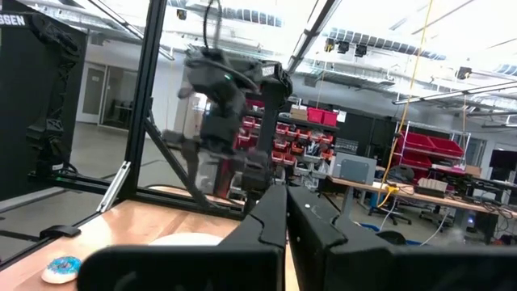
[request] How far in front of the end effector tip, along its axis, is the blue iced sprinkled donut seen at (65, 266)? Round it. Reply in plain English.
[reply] Moving straight along its axis, the tool tip reaches the level of the blue iced sprinkled donut seen at (65, 266) after 8 inches.
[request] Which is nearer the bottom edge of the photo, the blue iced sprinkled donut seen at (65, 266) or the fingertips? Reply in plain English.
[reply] The blue iced sprinkled donut seen at (65, 266) is closer to the bottom edge than the fingertips.
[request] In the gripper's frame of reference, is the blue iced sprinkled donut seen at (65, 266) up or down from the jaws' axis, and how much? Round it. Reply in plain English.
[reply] The TCP, moving up or down in gripper coordinates to center on the blue iced sprinkled donut seen at (65, 266), needs to go 10 inches down.
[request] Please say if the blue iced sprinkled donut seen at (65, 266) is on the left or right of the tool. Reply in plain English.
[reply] For alignment with the blue iced sprinkled donut seen at (65, 266), the direction of travel is left.
